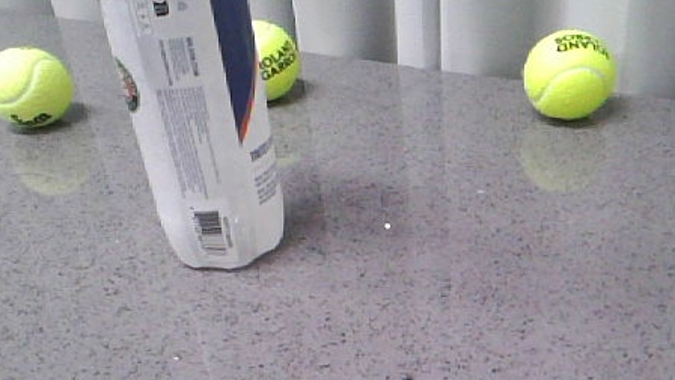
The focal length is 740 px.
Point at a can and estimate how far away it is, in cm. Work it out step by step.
Location: (195, 86)
Edges: (127, 94), (258, 58)
Size in pixels = sqrt((258 - 127)^2 + (94 - 58)^2) = 136 px
Actual size: about 6.8 cm
Distance from the camera = focal length * actual size / size in pixels = 740 * 6.8 / 136 = 37.0 cm
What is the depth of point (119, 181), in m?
0.547
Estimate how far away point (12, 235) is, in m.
0.489
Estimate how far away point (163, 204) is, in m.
0.418
